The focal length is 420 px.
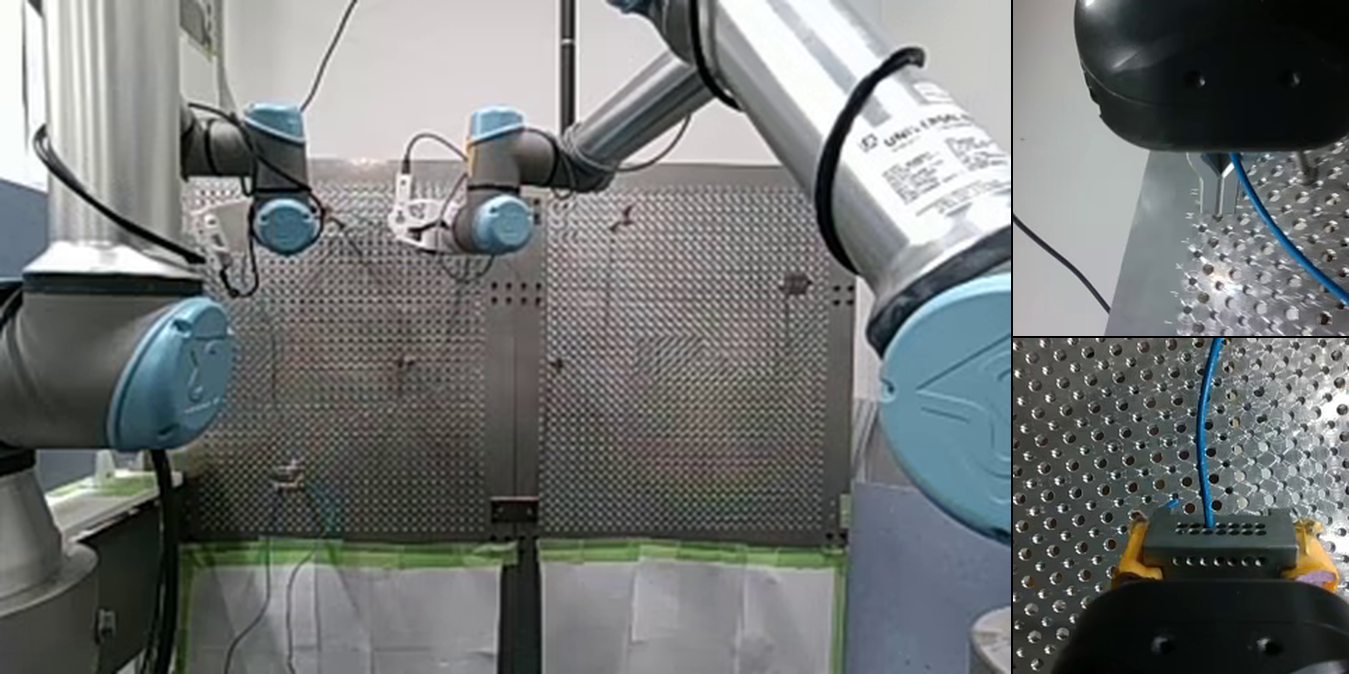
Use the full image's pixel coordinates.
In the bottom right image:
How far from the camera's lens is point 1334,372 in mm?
320

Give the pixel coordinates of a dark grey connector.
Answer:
(1218, 530)

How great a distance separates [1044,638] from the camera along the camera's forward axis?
317mm

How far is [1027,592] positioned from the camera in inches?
12.57

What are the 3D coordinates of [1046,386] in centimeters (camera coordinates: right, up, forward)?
(-10.2, 9.1, 33.6)

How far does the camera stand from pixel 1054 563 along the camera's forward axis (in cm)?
32.0

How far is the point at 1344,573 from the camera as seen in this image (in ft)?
1.034

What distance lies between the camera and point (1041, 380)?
336 millimetres

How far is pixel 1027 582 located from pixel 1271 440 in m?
0.210

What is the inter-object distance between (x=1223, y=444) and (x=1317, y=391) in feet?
0.274

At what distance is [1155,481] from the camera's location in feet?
1.061

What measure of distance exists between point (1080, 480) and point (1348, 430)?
0.682ft

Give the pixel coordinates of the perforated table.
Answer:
[1028, 443]

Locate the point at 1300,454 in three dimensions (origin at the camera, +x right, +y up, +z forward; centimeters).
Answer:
(9.1, 3.9, 31.6)

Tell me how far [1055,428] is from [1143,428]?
0.220 ft

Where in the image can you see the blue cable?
[1202, 429]

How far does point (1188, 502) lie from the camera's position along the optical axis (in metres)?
0.318
